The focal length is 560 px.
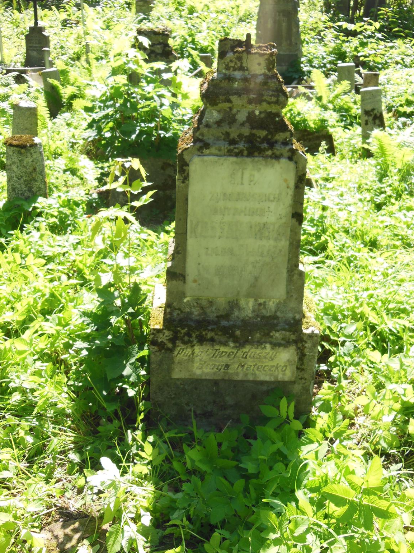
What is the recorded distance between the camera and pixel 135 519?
2719mm

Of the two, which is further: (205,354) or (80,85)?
(80,85)

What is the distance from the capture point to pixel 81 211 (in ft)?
18.9

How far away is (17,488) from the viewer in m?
2.88

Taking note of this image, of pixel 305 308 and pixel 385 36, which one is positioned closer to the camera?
pixel 305 308

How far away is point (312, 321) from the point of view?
10.8 ft

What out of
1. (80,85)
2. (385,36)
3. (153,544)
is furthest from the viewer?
(385,36)

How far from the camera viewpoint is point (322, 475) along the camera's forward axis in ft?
8.82

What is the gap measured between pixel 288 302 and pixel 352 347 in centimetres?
68

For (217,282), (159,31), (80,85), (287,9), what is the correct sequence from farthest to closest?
(287,9) → (80,85) → (159,31) → (217,282)

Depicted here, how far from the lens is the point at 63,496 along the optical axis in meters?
2.91

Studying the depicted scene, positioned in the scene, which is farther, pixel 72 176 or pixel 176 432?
pixel 72 176

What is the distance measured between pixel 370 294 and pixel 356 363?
2.07 feet

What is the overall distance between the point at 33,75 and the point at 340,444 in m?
11.0

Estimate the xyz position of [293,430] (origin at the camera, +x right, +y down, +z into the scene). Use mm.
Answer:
(462, 821, 2998)

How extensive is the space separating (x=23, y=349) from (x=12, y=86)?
7693 millimetres

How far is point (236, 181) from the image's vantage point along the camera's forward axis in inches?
119

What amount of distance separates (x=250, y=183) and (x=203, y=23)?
40.9ft

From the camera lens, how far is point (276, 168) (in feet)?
9.83

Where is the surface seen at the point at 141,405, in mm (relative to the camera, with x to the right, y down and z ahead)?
(-382, 753, 3276)

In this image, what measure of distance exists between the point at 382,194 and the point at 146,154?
8.69 ft

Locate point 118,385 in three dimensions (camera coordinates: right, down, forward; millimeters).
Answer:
(-519, 634, 3285)

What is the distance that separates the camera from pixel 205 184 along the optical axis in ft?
9.91
